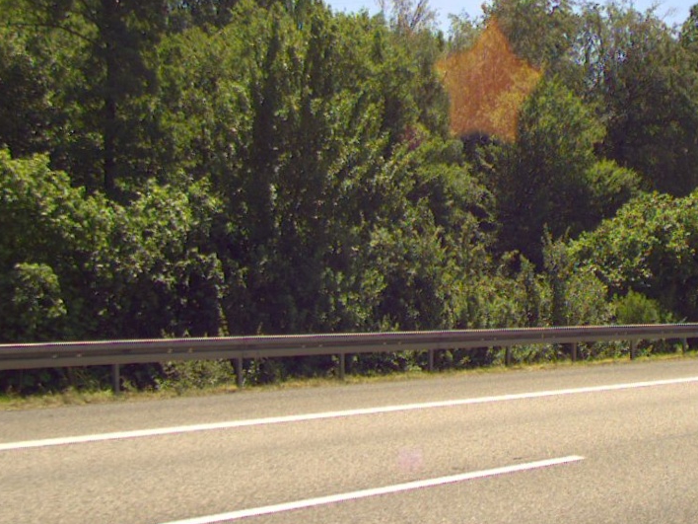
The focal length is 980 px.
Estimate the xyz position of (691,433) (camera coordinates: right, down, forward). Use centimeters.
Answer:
(348, 167, 969)

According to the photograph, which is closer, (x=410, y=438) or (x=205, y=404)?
(x=410, y=438)

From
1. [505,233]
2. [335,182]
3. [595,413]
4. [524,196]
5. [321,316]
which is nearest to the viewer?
[595,413]

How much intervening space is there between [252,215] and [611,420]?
1233 cm

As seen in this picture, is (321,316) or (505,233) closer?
(321,316)

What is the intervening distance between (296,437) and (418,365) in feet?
33.3

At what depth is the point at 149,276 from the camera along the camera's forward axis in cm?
1841

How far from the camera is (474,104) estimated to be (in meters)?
62.3

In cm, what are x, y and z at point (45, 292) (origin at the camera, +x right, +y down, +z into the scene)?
(-563, 56, 1860)

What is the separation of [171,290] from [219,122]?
13.7 ft

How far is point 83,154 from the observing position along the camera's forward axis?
36.0 m

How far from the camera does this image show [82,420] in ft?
35.8

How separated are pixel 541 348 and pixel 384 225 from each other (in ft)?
15.6

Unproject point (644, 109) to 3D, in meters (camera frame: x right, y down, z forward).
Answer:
(18.59, -9.24, 60.63)

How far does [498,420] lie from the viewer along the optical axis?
10.7m

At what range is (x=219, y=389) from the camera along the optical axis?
47.1 feet

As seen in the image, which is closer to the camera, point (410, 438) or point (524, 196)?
point (410, 438)

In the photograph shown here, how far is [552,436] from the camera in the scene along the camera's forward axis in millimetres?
9485

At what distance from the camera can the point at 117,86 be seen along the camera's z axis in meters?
35.5

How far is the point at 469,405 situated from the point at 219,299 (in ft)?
26.5

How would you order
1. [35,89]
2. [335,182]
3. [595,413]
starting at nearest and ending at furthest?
[595,413], [335,182], [35,89]

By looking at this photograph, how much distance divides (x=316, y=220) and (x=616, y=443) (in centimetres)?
1323

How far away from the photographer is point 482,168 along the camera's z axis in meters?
54.6
